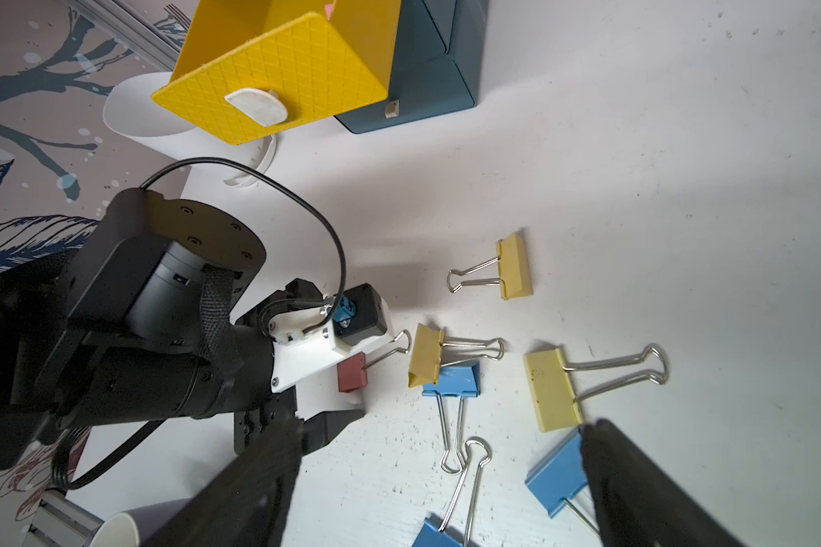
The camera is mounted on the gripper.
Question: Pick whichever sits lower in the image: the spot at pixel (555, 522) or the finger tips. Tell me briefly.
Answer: The spot at pixel (555, 522) is lower in the image.

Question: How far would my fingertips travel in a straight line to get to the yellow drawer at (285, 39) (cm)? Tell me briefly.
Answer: About 21.7 centimeters from the yellow drawer.

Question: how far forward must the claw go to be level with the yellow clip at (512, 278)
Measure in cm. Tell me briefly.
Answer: It's 19.3 centimeters.

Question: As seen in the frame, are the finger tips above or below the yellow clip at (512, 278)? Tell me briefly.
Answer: The finger tips appear below the yellow clip at (512, 278) in the frame.

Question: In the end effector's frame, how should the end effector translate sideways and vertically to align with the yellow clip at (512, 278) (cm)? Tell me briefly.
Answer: Move 6.4 centimeters right and 7.4 centimeters down.

